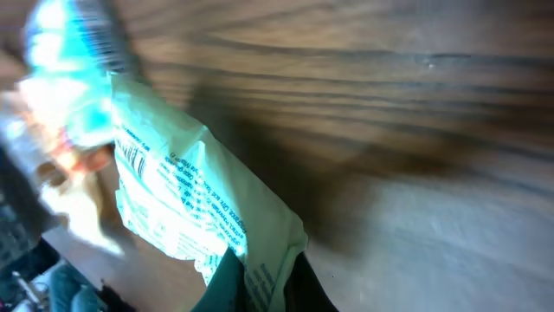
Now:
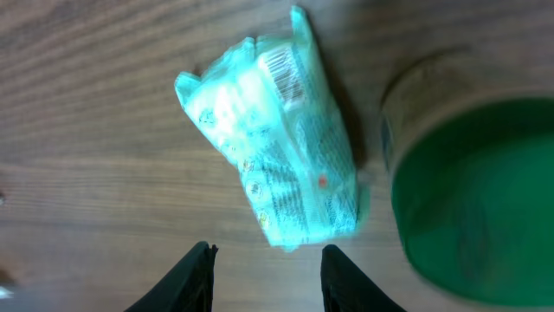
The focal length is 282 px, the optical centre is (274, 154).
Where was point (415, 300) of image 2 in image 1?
out of view
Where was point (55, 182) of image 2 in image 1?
[269, 91]
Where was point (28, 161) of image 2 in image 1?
[234, 34]
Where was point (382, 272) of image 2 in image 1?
out of view
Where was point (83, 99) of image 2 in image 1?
out of view
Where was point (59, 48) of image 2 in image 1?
out of view
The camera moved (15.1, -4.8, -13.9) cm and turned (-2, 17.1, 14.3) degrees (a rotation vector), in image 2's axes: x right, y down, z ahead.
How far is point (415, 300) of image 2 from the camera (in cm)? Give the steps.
In image 1: out of view, so can't triangulate
Depth: about 22.5 cm
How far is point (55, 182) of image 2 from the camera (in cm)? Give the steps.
In image 1: (269, 91)
Lens distortion: small
Corrected for the turn = (269, 91) rotated by (2, -17.1, -14.3) degrees = (164, 91)
Parallax in x = 164 - 55 = 109 px
Pixels from centre = 164 - 274 = -110 px
Depth = (focal length * move right - pixels from centre * move ahead) / parallax = (282 * 15.1 - (-110) * (-13.9)) / 109 = (4258.2 - 1529) / 109 = 2729.2 / 109 = 25.0 cm
